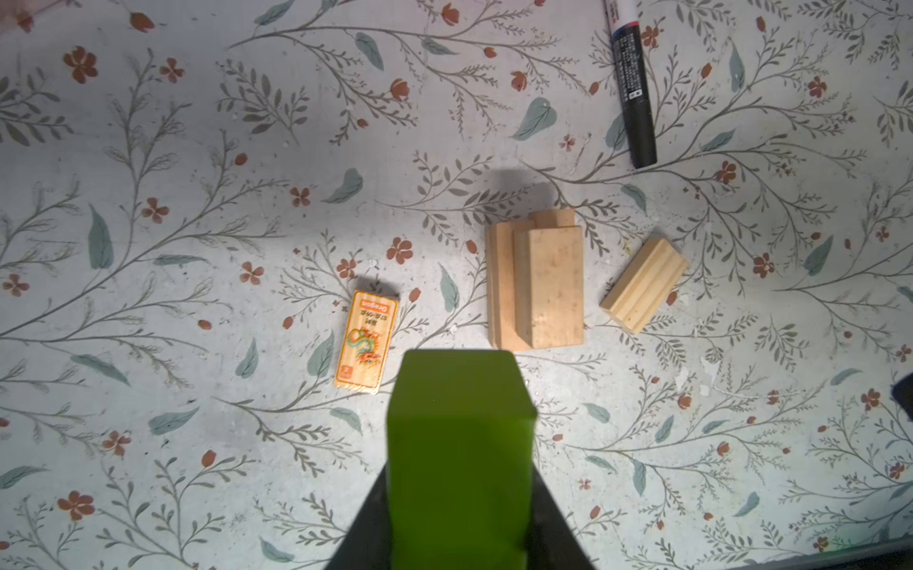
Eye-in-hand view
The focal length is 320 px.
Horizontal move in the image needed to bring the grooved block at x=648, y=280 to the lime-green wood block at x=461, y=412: left.
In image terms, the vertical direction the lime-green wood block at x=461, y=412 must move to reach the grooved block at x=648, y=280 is up.
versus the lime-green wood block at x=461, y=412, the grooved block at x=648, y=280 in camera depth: farther
